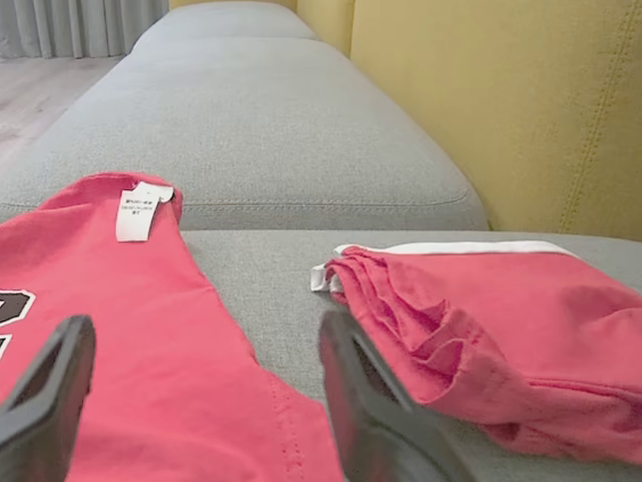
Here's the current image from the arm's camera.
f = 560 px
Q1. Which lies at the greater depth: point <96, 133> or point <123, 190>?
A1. Point <96, 133>, it's more distant.

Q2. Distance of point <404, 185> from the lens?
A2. Point <404, 185> sits about 61.0 cm away.

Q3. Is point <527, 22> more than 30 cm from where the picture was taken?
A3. Yep

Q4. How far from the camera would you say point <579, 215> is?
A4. Maybe 58.2 cm.

